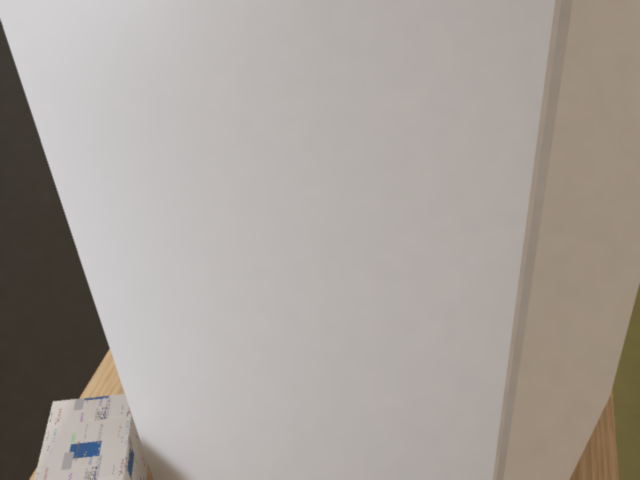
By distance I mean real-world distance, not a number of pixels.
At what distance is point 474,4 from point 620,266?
1.012 feet

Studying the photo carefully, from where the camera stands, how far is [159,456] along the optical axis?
627 mm

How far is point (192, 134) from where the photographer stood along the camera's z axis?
36.9 cm

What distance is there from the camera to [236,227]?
1.279ft

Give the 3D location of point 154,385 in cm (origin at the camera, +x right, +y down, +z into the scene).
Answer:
(-12.0, 10.5, 55.5)

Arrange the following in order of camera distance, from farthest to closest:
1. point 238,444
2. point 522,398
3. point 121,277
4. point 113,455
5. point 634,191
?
point 113,455, point 238,444, point 121,277, point 634,191, point 522,398

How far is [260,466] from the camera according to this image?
528mm

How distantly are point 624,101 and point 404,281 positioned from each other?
0.130 metres

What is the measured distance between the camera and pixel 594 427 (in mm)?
682

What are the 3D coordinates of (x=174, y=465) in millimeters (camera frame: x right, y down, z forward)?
(-118, 182, 619)

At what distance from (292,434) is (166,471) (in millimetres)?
207

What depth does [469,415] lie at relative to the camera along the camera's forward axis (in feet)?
1.199

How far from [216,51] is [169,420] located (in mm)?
335

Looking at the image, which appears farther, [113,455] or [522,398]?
[113,455]

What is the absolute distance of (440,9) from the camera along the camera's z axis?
256 millimetres

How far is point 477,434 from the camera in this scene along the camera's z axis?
1.214 ft

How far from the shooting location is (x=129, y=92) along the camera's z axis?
14.92 inches

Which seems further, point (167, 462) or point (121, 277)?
point (167, 462)

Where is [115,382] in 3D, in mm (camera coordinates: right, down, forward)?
(-203, 142, 762)

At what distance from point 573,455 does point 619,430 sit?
3.734 ft

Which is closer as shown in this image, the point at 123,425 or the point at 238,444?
the point at 238,444

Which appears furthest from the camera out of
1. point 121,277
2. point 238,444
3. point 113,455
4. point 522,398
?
point 113,455

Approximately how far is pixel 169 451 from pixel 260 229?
30.1cm
